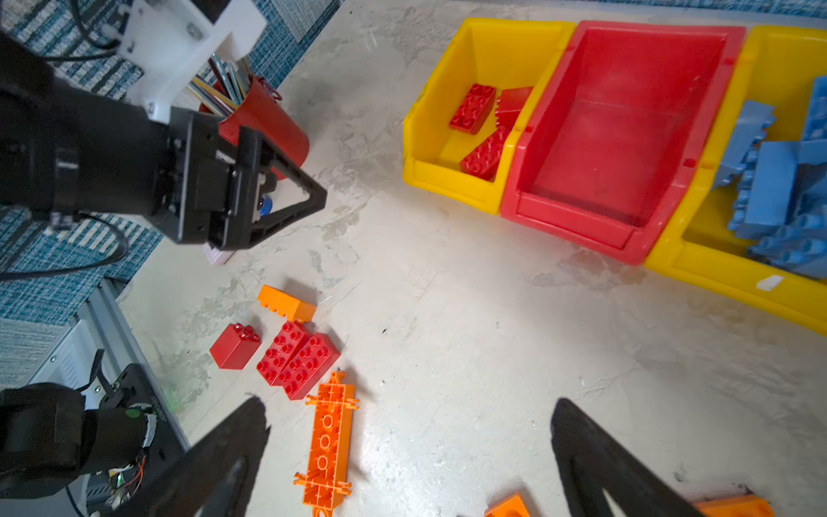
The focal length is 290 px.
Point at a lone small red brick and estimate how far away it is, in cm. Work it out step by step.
Pixel: (235, 345)
Opposite edges: (220, 335), (250, 358)
Size in pixels = √((250 − 220)² + (358 − 335)²) = 38 px
Actual size ≈ 4.4 cm
Depth = focal length × actual size / size in pixels = 290 × 4.4 / 38 = 33.6 cm
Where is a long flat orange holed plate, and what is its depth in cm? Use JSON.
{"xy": [328, 443], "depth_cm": 28.3}
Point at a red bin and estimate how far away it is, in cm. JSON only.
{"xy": [577, 224], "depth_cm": 25.6}
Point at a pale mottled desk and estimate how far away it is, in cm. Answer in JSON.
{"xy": [492, 313], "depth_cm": 29.1}
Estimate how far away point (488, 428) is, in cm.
25.8
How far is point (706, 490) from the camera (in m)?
0.203
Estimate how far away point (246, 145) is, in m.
0.163
